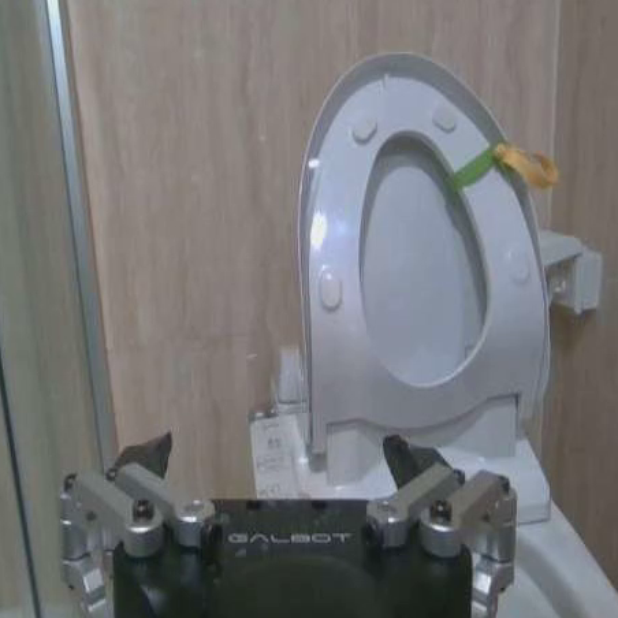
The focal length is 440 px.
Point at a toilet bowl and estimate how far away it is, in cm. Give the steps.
Position in the image: (425, 347)
Opposite edges: (276, 398), (546, 332)
Size in the image = sqrt((546 - 276)^2 + (398 - 332)^2) = 278 px
Physical size: about 46.6 cm
Distance from the camera = focal length * physical size / size in the image = 440 * 46.6 / 278 = 73.8 cm
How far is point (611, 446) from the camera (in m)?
0.952
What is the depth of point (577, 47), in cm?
94.6
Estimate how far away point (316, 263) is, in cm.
67.9
